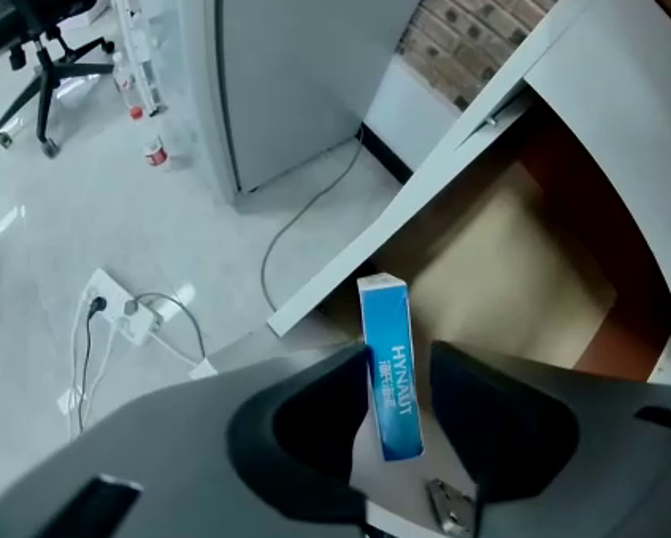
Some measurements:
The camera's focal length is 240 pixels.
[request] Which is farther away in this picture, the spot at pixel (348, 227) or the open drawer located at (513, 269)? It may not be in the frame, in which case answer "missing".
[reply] The spot at pixel (348, 227)
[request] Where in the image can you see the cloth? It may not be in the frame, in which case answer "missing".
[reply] missing
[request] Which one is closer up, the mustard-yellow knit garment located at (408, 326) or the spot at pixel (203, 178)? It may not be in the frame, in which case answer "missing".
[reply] missing
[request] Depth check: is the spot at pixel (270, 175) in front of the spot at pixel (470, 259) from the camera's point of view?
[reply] No
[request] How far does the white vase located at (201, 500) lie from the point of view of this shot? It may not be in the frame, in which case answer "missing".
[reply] missing
